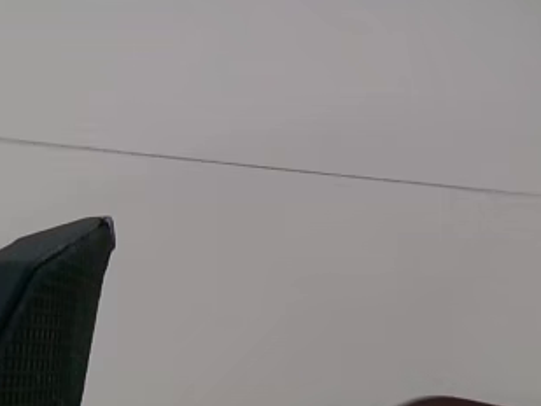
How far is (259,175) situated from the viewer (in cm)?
30.0

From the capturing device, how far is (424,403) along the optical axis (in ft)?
0.718

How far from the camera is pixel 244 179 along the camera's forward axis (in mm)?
297

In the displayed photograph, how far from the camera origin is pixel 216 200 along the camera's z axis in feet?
0.936
